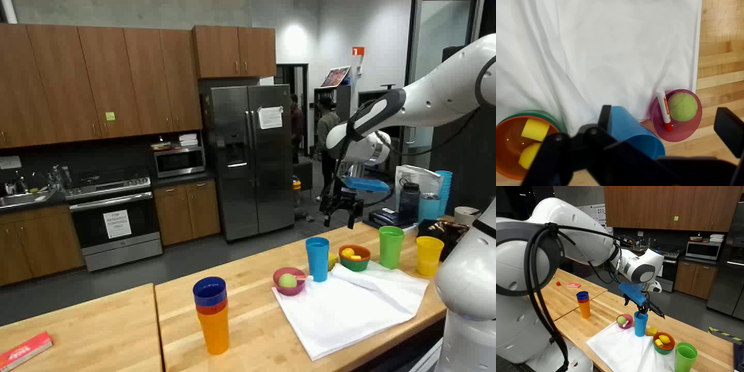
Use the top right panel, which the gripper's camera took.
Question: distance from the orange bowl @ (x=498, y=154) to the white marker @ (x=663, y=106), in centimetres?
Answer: 31.2 cm

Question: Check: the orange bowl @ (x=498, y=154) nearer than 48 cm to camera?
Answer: yes

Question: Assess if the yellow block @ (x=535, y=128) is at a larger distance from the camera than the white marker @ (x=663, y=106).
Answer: no

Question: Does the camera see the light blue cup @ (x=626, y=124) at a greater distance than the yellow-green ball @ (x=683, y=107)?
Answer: no

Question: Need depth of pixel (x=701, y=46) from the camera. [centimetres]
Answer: 43.6 cm

